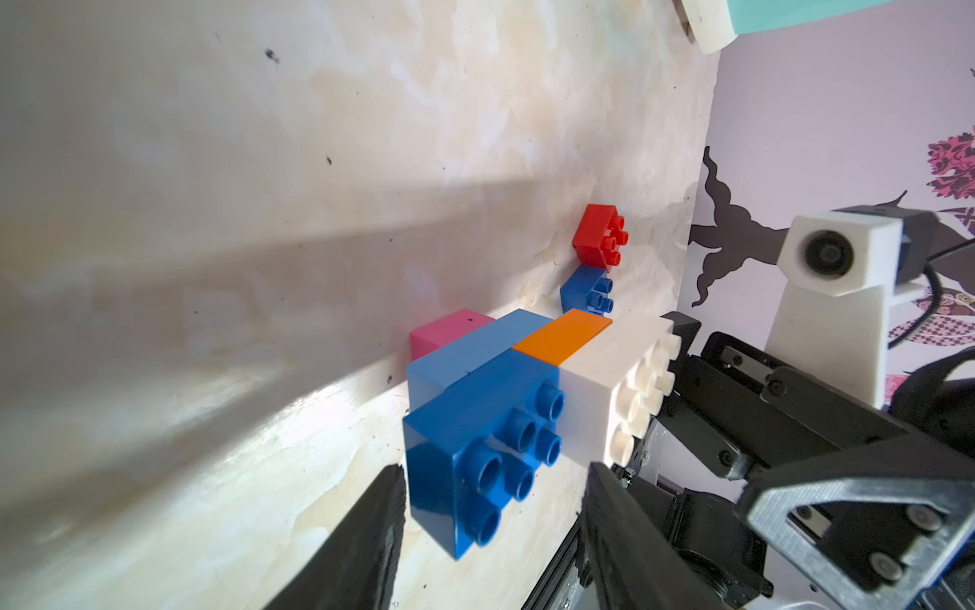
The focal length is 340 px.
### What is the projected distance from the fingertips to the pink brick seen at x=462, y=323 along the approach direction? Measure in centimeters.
Around 5.9 cm to go.

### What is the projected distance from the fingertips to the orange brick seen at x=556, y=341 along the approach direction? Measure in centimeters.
Around 4.2 cm to go.

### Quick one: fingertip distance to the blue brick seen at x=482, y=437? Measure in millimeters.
Looks like 19 mm.

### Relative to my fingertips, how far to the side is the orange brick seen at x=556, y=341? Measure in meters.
Probably 0.024 m right.

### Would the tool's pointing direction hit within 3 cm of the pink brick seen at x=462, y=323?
Yes.

